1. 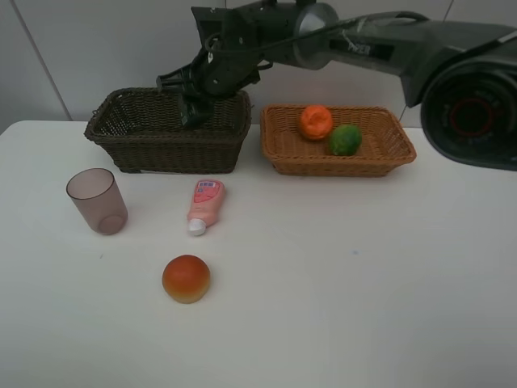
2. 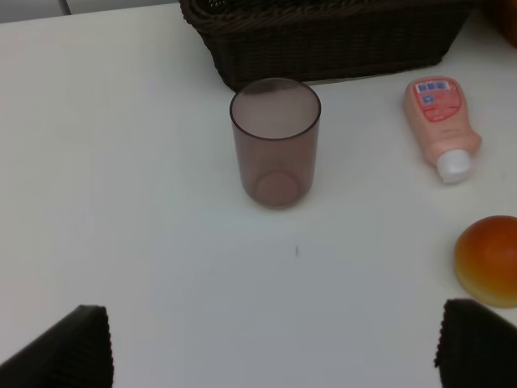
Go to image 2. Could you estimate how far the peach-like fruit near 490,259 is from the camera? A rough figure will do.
35 cm
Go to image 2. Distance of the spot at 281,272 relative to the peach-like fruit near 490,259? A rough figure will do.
15 cm
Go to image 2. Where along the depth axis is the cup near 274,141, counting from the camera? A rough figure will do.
36 cm
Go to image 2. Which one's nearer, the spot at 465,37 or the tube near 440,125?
the tube near 440,125
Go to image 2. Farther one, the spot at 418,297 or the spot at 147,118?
the spot at 147,118
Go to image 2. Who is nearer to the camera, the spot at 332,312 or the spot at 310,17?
the spot at 332,312
